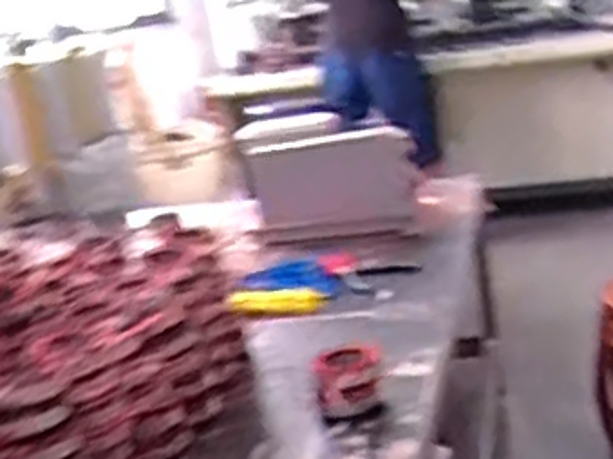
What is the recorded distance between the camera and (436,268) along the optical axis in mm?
2073

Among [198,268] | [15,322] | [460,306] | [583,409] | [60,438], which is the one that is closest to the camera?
[60,438]

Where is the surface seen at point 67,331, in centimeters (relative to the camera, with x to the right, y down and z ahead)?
(-24.7, 10.7, 107.6)

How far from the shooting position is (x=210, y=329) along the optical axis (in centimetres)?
130.8

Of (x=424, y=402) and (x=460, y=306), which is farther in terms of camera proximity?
(x=460, y=306)

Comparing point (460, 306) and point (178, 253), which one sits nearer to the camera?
point (178, 253)

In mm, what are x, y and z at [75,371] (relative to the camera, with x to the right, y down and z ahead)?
(-217, 134, 969)

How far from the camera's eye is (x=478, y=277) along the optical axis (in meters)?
2.21

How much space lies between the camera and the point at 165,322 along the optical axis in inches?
47.02

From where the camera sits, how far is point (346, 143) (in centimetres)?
188.3

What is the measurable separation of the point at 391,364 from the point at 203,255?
0.919 ft

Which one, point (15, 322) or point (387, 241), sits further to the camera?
point (387, 241)

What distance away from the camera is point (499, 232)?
2.74 metres

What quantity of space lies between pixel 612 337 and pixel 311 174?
0.63 metres

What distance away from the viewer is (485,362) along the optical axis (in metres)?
2.15

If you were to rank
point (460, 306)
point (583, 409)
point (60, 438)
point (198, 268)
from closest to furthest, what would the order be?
1. point (60, 438)
2. point (198, 268)
3. point (583, 409)
4. point (460, 306)

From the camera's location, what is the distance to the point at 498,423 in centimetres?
204.2

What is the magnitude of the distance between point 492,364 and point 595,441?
0.35 metres

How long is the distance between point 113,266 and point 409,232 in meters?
0.71

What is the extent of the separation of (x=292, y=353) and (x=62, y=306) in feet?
0.98

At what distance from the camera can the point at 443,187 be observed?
2.07 m

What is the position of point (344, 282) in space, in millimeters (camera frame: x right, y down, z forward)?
(61, 86, 1626)

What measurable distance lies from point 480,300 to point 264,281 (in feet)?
2.44
